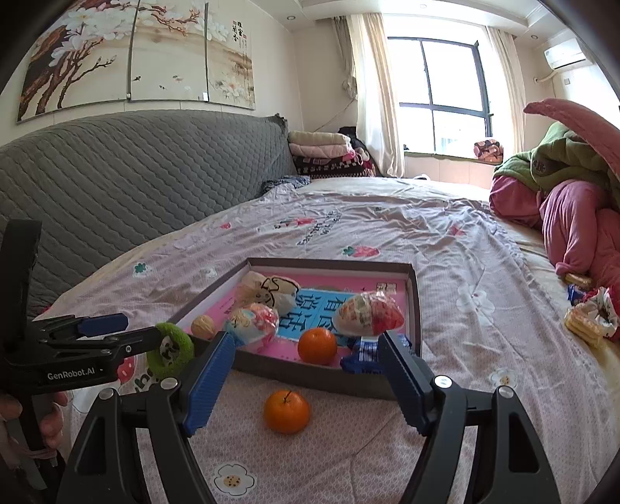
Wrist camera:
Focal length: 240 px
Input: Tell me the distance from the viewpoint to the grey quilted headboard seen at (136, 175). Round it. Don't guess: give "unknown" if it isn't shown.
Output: 66 centimeters
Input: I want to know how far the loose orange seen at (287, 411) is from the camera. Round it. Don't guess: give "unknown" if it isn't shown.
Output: 16 centimeters
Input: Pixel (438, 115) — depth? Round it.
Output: 244 centimeters
